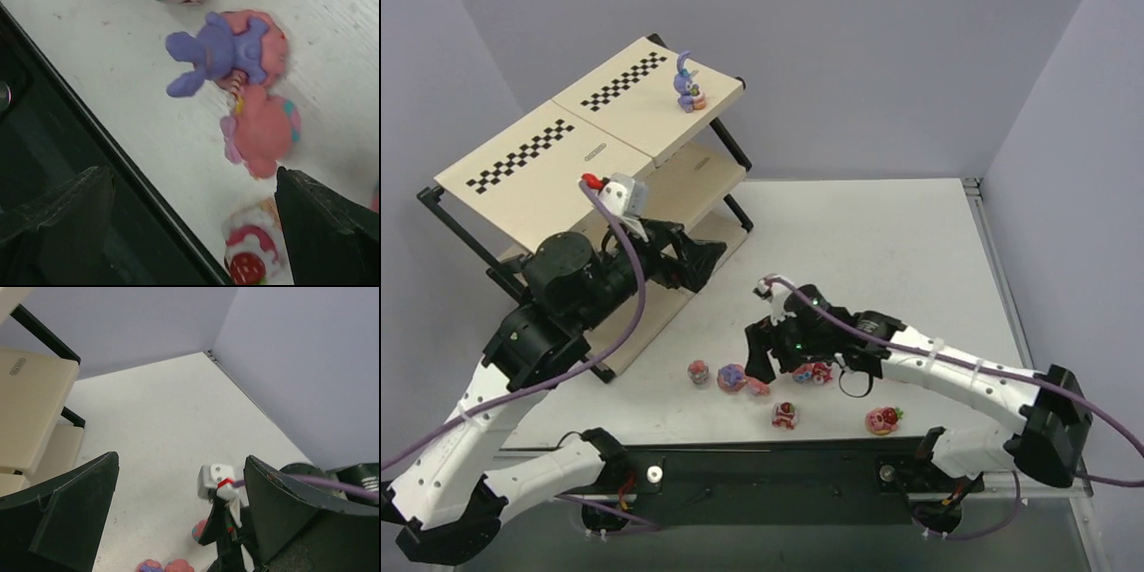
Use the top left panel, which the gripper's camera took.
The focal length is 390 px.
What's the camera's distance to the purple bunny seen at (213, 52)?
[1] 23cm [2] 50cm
1
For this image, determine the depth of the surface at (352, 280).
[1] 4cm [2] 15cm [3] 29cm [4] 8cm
4
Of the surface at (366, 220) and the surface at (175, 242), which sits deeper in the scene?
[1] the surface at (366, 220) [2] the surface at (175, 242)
2
